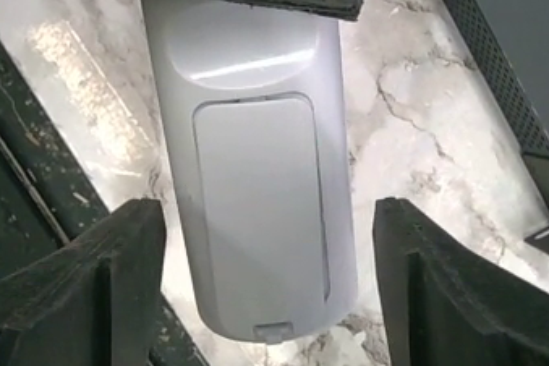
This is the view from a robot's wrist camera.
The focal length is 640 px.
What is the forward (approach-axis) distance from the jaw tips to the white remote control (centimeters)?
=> 1.9 cm
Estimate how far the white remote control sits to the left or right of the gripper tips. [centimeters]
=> 0.4 cm to the left
